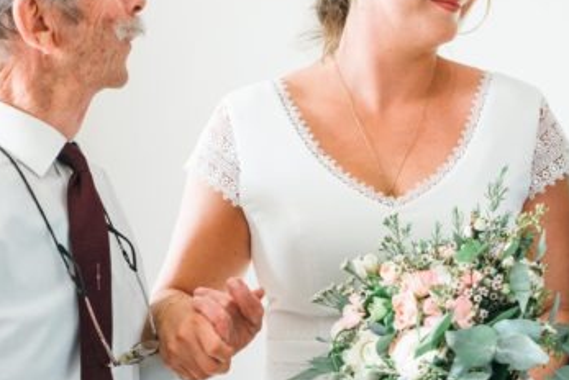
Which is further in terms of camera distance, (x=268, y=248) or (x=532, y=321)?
(x=268, y=248)

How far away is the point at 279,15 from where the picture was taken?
4476mm

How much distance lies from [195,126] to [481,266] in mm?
2681

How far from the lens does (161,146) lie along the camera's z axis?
4.74 m

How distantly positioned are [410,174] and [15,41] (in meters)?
0.76

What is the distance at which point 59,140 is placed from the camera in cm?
213

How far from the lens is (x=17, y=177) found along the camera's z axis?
207cm

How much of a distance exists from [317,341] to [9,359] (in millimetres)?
705

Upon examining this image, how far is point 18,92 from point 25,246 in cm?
23

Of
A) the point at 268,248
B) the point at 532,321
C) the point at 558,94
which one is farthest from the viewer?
the point at 558,94

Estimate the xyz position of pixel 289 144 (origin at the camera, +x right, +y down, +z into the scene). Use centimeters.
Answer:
(1, -8, 255)

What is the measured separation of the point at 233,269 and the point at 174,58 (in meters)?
2.15

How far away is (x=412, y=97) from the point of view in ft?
8.61

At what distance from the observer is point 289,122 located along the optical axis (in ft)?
8.47

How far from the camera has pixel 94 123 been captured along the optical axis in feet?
15.9

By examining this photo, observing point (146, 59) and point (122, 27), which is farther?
point (146, 59)

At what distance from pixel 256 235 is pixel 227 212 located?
0.22 feet

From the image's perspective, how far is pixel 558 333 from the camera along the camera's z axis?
6.79ft

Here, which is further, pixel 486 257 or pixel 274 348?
pixel 274 348

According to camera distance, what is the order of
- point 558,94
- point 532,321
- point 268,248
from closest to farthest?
point 532,321 → point 268,248 → point 558,94

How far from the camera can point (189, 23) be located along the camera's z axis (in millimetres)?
4642

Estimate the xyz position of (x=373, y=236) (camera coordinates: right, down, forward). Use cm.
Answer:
(15, 8, 248)

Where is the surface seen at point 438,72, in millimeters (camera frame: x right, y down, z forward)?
(287, -218, 2681)
